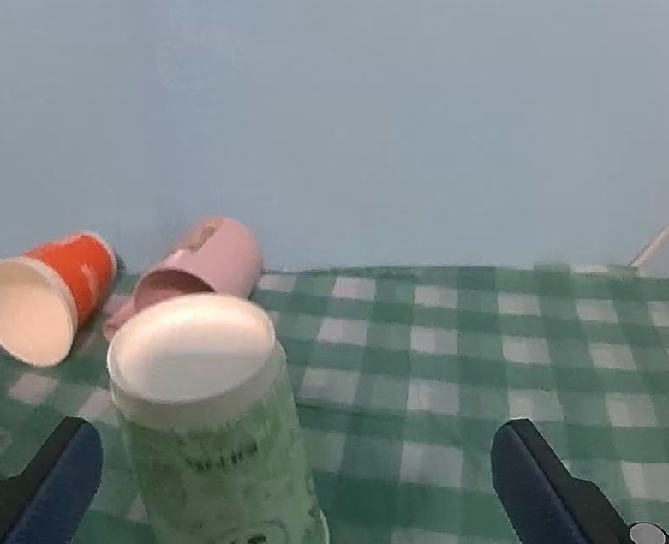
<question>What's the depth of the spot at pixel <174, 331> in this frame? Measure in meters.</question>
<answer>Somewhere near 0.177 meters.</answer>
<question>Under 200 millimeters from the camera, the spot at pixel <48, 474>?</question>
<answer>Yes</answer>
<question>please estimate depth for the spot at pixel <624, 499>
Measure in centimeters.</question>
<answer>The camera is 24.7 centimeters from the spot at pixel <624, 499>.</answer>
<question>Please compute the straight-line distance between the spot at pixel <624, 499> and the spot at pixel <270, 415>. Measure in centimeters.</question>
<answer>The distance is about 21.8 centimeters.</answer>
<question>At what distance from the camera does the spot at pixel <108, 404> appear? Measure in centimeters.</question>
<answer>32.7 centimeters from the camera.</answer>
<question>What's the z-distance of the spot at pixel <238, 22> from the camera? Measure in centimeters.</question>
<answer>Around 36.7 centimeters.</answer>
